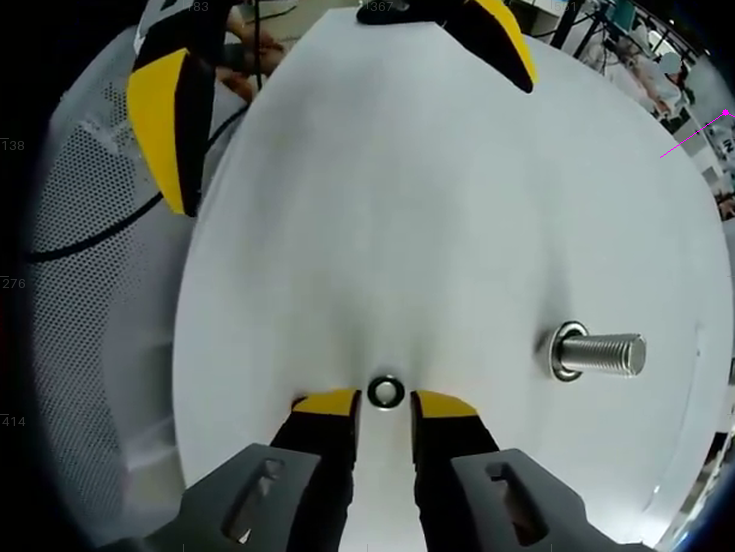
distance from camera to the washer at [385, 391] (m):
0.12
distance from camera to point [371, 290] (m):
0.13
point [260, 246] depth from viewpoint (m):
0.14
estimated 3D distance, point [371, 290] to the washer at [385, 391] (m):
0.05
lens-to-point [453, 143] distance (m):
0.15
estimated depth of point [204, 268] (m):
0.14
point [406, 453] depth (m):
0.11
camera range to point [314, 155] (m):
0.15
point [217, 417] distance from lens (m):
0.12
